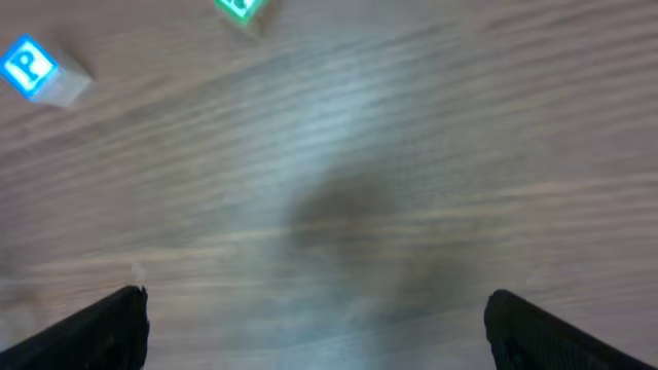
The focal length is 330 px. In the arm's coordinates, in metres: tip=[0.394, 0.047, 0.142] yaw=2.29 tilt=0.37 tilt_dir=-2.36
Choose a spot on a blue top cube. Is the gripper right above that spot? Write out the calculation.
Blue top cube: at (28, 66)
Where the gripper would land: (331, 221)
Gap right in the picture ≈ -0.190 m
Gap up in the picture ≈ 0.100 m
Picture right, in the arm's axes = (cos(yaw), sin(yaw)) = (cos(2.29), sin(2.29)) = (-0.659, 0.752)
Picture up, in the arm's axes = (-sin(yaw), cos(yaw)) = (-0.752, -0.659)
Move = gap right · picture right + gap up · picture up = -0.190 · (-0.659, 0.752) + 0.100 · (-0.752, -0.659) = (0.050, -0.209) m
New position = tip + move = (0.394, 0.047) + (0.050, -0.209) = (0.444, -0.162) m
Length of the move = √(0.050² + (-0.209)²) = 0.215 m
Lined up (within 0.02 m)? 0.215 ≥ 0.02, so no
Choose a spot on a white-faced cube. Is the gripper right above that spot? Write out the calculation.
White-faced cube: at (51, 80)
Where the gripper would land: (331, 221)
Gap right in the picture ≈ -0.178 m
Gap up in the picture ≈ 0.092 m
Picture right, in the arm's axes = (cos(yaw), sin(yaw)) = (cos(2.29), sin(2.29)) = (-0.659, 0.752)
Picture up, in the arm's axes = (-sin(yaw), cos(yaw)) = (-0.752, -0.659)
Move = gap right · picture right + gap up · picture up = -0.178 · (-0.659, 0.752) + 0.092 · (-0.752, -0.659) = (0.048, -0.194) m
New position = tip + move = (0.394, 0.047) + (0.048, -0.194) = (0.442, -0.147) m
Length of the move = √(0.048² + (-0.194)²) = 0.200 m
Lined up (within 0.02 m)? 0.200 ≥ 0.02, so no
